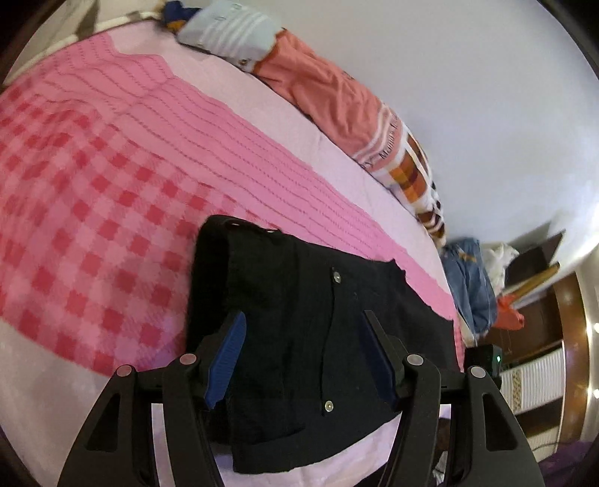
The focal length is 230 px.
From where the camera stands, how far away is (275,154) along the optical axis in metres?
0.26

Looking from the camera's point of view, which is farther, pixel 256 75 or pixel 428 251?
pixel 428 251

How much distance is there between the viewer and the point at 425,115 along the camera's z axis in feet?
1.60

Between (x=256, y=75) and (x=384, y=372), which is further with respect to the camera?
(x=256, y=75)

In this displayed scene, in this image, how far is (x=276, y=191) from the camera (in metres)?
0.24

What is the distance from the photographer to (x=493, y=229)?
94.2 cm

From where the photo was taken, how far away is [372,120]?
406 millimetres

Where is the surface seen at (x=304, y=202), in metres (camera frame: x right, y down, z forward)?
(0.005, -0.060, 0.266)

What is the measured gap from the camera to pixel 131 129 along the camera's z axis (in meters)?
0.13

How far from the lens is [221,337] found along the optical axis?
0.09 metres

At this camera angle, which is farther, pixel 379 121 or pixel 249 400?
pixel 379 121

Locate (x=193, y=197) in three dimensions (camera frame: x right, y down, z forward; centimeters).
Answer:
(-8.3, -4.4, 16.3)

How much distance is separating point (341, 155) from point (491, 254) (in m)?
1.19

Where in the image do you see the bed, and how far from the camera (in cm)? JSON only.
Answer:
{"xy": [112, 157], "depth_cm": 11.4}

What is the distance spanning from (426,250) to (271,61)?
2.165 ft

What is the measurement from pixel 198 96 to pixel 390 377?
298 mm

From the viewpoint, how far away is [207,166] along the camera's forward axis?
0.18m

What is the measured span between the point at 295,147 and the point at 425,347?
379mm
